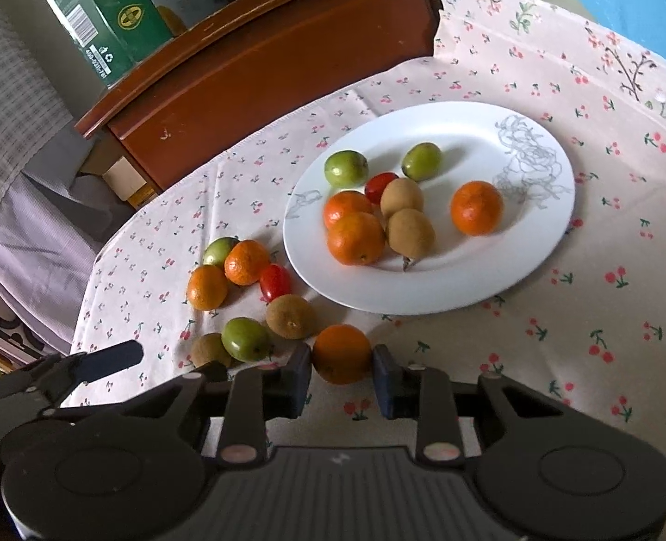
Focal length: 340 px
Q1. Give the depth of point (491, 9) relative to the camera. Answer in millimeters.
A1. 229

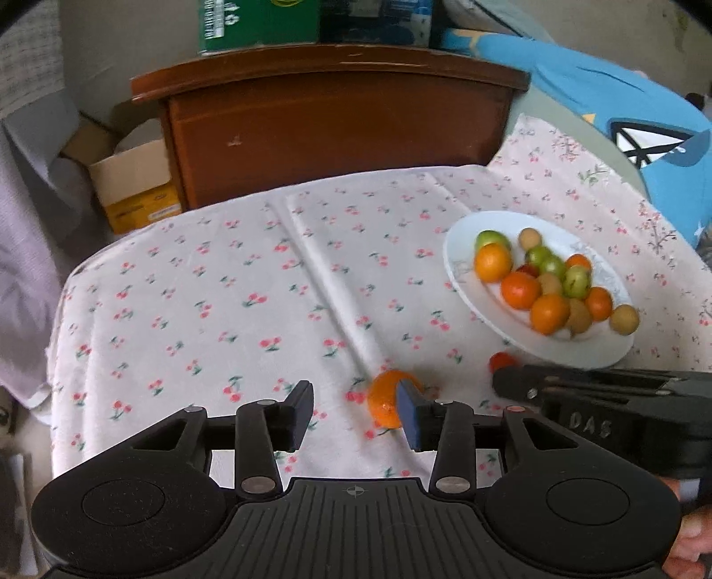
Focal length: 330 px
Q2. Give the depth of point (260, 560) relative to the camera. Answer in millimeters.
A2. 40

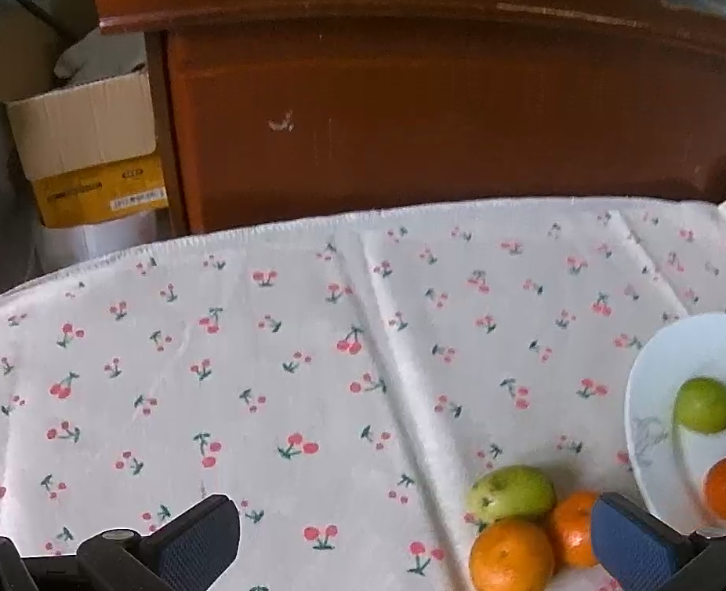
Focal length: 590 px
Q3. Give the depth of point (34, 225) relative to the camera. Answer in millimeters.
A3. 477

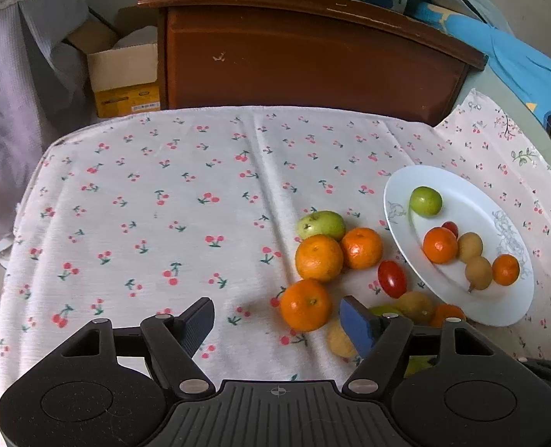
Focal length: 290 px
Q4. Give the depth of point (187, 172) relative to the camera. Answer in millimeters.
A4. 259

